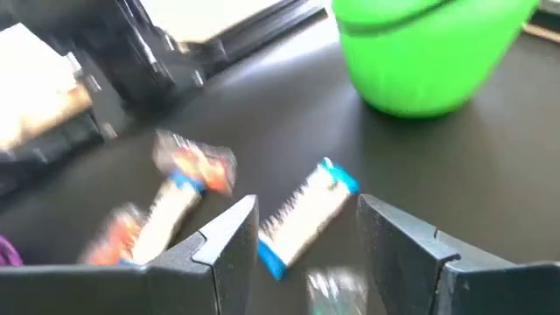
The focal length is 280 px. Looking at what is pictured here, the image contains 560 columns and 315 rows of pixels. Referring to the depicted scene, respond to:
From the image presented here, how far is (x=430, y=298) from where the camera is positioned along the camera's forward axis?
0.205ft

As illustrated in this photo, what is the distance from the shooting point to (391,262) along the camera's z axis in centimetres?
7.9

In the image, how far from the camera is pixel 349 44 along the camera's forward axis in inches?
8.57

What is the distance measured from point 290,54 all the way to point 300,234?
0.734 ft

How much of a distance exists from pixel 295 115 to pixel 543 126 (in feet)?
0.675

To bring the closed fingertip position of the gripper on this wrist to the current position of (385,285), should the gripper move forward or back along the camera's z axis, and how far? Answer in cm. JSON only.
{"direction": "back", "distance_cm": 2.6}

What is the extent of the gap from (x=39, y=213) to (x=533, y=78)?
18.82 inches

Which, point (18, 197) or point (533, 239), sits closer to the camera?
point (533, 239)

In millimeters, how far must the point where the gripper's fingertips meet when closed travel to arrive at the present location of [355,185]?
123

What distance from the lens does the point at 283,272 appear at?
0.197m

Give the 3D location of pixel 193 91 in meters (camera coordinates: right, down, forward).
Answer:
(-0.106, -0.077, 0.327)

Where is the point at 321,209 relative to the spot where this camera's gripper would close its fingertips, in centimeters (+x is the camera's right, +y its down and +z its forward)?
(1.7, 2.1, 10.5)

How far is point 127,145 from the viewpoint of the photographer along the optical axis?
0.300 meters

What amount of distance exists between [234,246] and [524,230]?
206 millimetres

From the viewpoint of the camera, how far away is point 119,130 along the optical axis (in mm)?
305

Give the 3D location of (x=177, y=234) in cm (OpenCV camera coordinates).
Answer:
(-8.9, 6.3, 23.1)

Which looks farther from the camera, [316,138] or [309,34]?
[309,34]

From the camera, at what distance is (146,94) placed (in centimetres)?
31.1

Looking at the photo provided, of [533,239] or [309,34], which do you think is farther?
[309,34]

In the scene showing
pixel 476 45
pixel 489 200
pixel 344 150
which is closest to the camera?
pixel 476 45

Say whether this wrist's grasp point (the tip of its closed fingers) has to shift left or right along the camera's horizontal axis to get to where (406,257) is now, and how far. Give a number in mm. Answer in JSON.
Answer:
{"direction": "right", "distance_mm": 20}

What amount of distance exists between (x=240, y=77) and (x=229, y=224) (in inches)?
11.04

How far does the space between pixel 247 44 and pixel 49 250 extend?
0.294m

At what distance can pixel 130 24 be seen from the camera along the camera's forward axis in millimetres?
263

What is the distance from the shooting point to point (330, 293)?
7.16 inches

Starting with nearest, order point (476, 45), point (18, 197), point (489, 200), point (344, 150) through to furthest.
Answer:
1. point (476, 45)
2. point (489, 200)
3. point (344, 150)
4. point (18, 197)

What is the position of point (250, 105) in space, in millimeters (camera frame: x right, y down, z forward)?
(-37, -55, 301)
